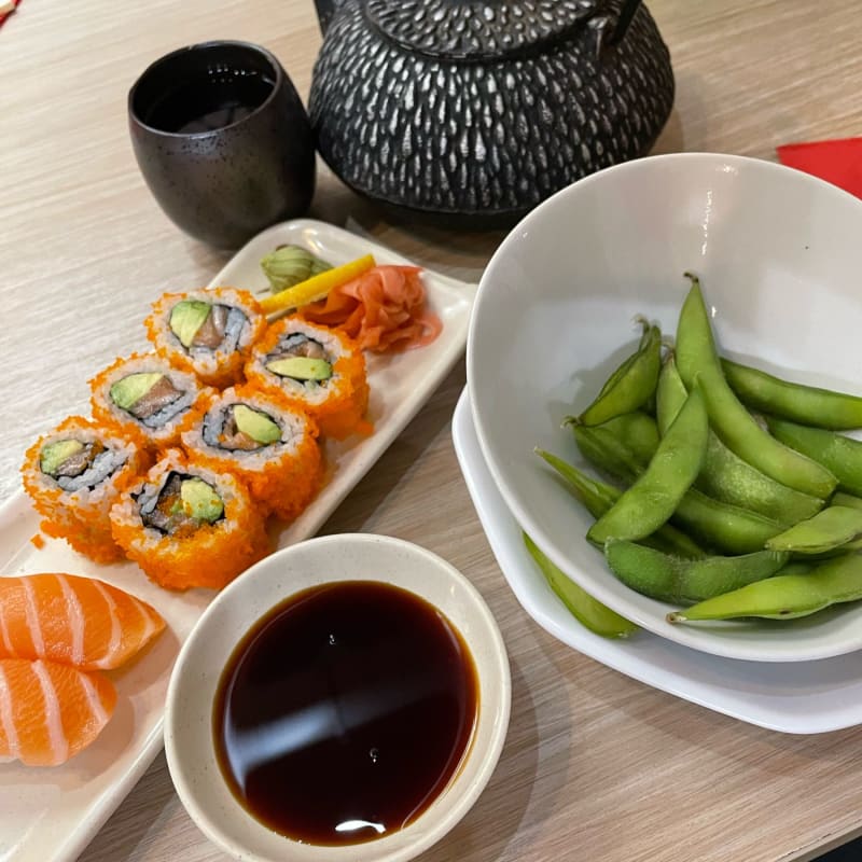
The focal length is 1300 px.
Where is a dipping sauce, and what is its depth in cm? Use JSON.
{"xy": [345, 712], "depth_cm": 32.2}
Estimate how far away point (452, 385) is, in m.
0.403
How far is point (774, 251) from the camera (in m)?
0.344
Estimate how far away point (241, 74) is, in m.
0.429
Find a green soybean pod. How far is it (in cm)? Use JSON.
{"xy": [734, 411], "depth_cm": 32.5}
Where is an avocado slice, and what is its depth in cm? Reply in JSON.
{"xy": [301, 369], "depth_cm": 38.5}
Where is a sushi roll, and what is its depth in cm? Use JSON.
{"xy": [189, 525], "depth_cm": 35.4}
